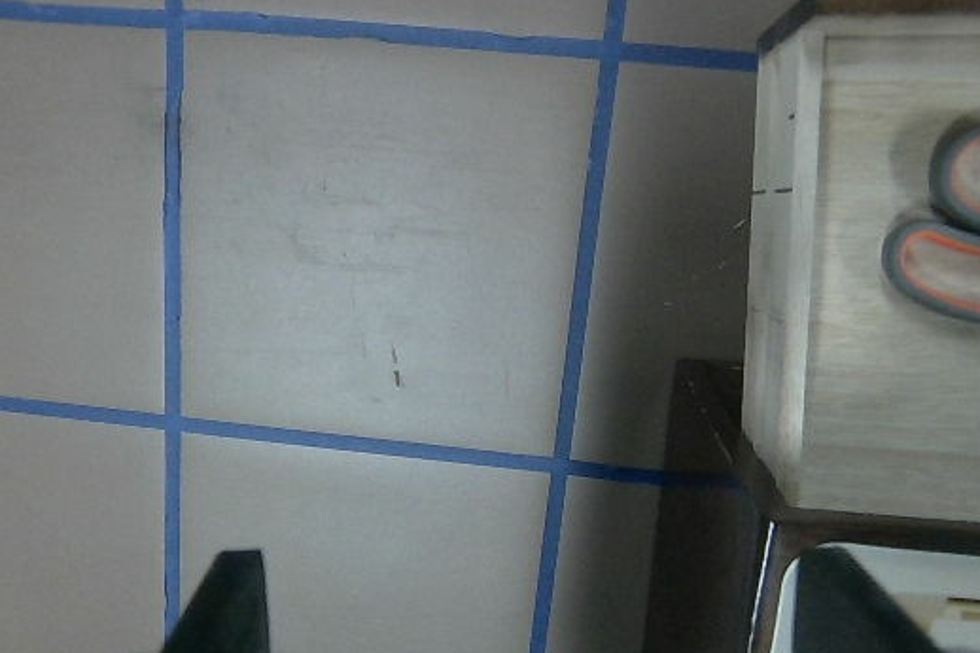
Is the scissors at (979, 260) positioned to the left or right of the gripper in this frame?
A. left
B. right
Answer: B
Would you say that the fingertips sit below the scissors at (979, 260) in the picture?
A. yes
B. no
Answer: A
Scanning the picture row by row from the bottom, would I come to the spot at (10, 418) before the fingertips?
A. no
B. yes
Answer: A
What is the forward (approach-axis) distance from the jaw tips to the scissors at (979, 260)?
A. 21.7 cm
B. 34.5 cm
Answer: A
